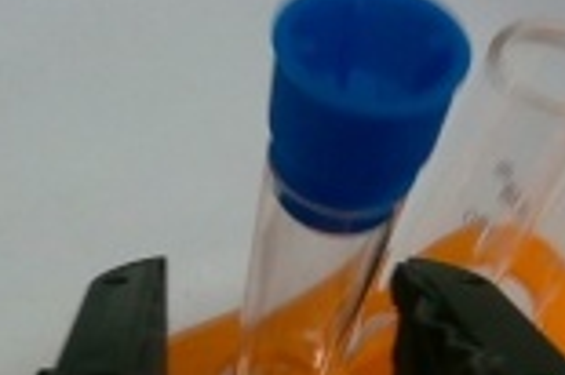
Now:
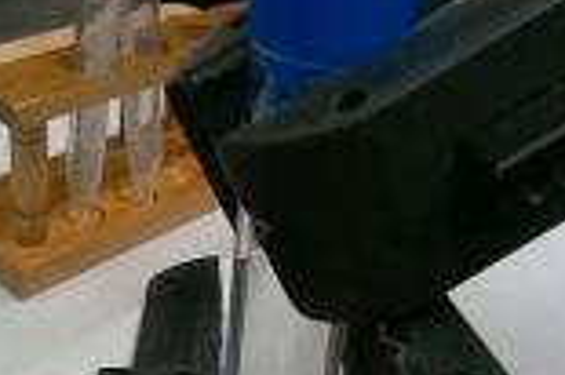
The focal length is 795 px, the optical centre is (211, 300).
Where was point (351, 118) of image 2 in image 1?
moved
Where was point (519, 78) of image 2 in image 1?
on the gripper
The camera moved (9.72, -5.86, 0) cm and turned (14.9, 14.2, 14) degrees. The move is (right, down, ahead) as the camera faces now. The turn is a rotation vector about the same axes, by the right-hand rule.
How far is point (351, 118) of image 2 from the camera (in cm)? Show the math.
Match in image 1: it moved, so can't triangulate
Estimated depth ≈ 6.3 cm
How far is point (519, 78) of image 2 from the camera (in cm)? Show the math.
Match in image 1: it moves with the camera, so can't triangulate
Estimated depth ≈ 6.6 cm
